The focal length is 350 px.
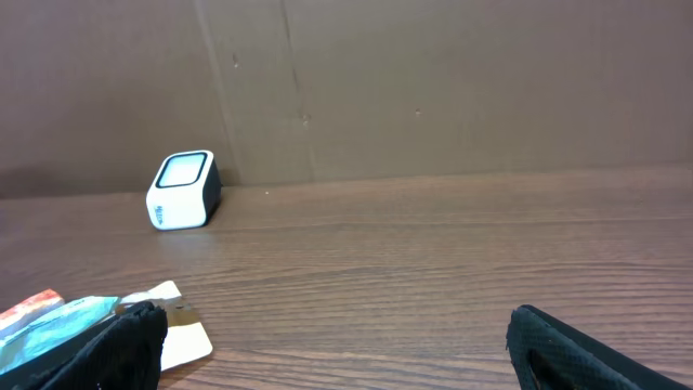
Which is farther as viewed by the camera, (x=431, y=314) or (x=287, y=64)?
(x=287, y=64)

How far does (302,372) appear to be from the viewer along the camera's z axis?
29.3 centimetres

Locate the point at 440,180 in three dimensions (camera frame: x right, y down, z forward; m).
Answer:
(0.164, -0.022, 0.596)

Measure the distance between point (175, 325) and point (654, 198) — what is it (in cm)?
60.3

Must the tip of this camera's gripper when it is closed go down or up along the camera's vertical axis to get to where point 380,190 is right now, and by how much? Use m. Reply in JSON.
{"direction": "up", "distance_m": 0.041}

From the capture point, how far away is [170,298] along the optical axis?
1.303ft

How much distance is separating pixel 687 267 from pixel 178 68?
73.8 centimetres

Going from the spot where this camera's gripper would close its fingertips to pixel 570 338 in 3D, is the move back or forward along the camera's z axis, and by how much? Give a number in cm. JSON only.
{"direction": "back", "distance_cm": 2.2}

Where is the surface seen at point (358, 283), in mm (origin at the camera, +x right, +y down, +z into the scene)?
(17, 98, 384)

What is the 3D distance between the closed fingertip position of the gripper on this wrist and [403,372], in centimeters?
22.2

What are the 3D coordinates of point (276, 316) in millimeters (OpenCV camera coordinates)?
(-67, 124, 354)

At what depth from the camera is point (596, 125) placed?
1.774 ft

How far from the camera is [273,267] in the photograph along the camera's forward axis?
1.413 feet

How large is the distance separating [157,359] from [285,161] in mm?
569

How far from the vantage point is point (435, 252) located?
0.416 metres

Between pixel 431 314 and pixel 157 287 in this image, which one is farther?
pixel 157 287

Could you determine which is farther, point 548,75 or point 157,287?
point 548,75

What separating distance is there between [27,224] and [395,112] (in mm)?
695

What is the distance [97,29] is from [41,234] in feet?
1.196

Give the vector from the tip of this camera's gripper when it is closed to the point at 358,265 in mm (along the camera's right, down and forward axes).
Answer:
(18, 50, 318)

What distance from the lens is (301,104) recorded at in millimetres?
599

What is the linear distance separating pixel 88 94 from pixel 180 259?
1.382ft

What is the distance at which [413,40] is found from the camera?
0.528 metres

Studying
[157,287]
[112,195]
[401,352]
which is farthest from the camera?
[112,195]

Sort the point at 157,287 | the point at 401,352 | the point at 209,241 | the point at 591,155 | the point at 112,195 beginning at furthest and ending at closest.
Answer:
the point at 112,195 → the point at 591,155 → the point at 209,241 → the point at 157,287 → the point at 401,352

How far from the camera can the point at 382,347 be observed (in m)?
0.306

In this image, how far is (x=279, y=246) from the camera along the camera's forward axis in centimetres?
47.2
